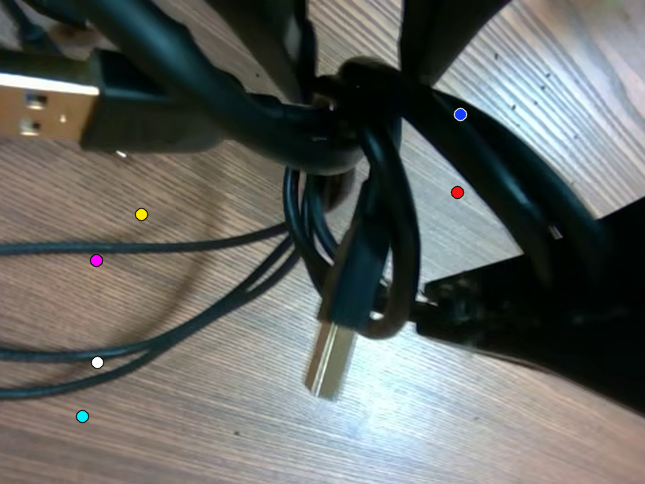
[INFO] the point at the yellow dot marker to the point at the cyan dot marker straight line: 0.11 m
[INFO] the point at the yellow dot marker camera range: 0.24 m
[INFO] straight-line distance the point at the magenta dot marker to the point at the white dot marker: 0.06 m
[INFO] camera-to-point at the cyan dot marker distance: 0.24 m
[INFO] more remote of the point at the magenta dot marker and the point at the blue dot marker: The point at the magenta dot marker
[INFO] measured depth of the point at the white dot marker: 0.24 m
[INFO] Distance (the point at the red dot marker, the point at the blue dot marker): 0.24 m
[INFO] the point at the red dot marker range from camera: 0.31 m
